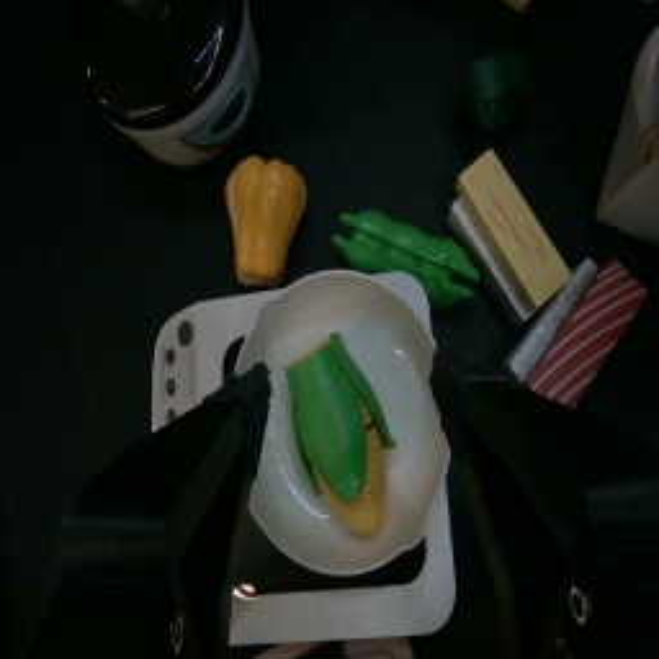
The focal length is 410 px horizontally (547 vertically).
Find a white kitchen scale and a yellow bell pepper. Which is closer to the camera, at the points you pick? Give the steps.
White kitchen scale: at (423, 603), depth ≈ 23.6 cm
Yellow bell pepper: at (263, 214), depth ≈ 26.0 cm
Compare the depths: 23.6 < 26.0
Answer: white kitchen scale
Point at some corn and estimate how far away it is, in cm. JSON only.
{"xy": [341, 431], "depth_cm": 22.3}
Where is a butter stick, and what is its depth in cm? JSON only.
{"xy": [513, 225], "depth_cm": 24.1}
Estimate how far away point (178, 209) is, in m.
0.312
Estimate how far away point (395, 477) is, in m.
0.231
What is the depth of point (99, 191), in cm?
32.6
